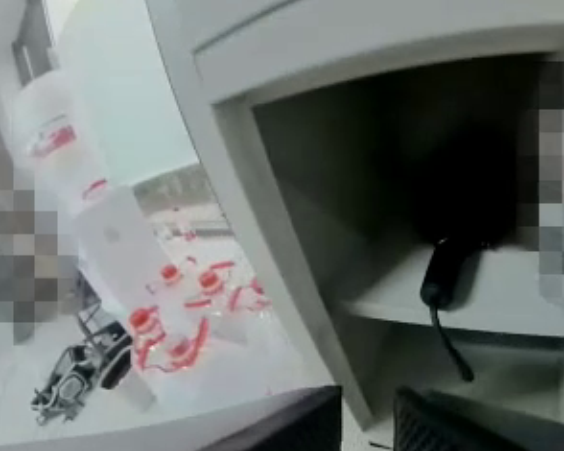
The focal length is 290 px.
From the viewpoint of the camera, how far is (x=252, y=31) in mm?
131

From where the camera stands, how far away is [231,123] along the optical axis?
18.5 centimetres

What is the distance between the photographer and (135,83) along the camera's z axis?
1435 millimetres

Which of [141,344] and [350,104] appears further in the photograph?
[141,344]

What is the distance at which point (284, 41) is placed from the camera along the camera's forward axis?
0.404 ft

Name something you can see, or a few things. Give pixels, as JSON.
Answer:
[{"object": "black umbrella", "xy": [442, 254]}]

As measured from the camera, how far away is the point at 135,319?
955 millimetres

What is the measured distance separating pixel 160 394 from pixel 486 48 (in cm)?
95.5

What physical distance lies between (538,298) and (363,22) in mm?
273

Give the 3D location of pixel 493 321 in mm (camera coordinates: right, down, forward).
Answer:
(188, 90, 208)

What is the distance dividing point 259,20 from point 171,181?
1638 mm

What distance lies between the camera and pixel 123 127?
1.691 metres

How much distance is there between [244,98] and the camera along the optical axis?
7.18 inches

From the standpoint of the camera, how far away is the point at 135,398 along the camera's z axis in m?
1.125

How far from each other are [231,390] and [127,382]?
79.5 cm

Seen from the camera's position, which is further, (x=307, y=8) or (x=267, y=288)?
(x=267, y=288)

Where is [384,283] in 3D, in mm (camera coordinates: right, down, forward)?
(111, 64, 301)

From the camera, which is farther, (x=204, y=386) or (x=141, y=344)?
(x=141, y=344)
